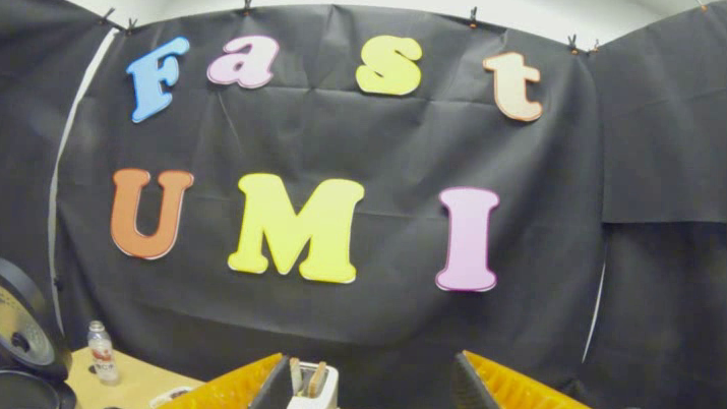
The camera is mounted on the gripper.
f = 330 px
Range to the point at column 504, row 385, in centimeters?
Roughly 10.1 centimeters.
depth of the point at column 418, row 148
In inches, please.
Roughly 37.6 inches.
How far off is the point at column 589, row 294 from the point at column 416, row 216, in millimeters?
Roughly 615 millimeters.
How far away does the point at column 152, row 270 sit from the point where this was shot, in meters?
Roughly 0.834 meters.
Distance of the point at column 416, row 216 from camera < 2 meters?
Yes.
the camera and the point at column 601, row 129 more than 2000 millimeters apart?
No.
